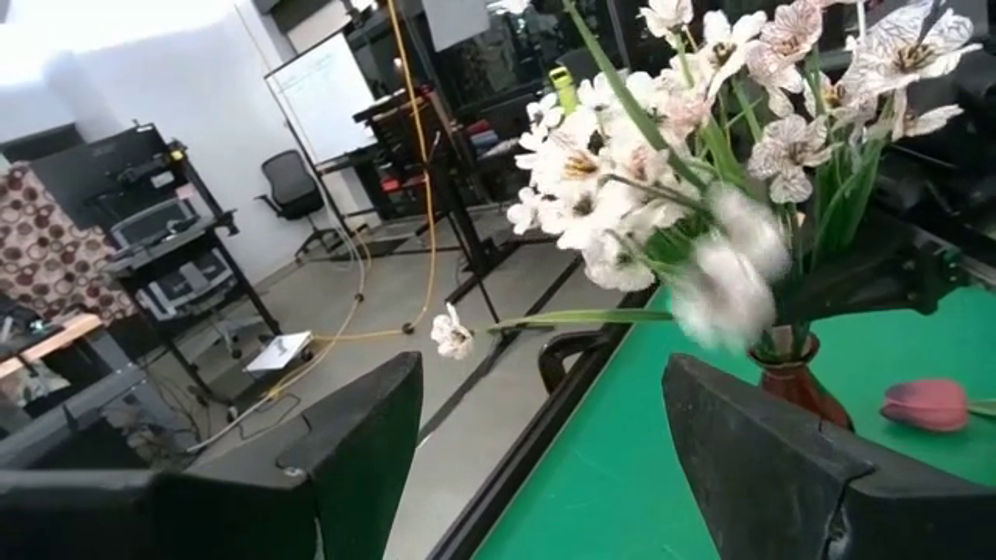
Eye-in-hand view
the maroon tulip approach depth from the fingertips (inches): 8.2
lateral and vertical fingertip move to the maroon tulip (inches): right: 11.4; down: 5.8
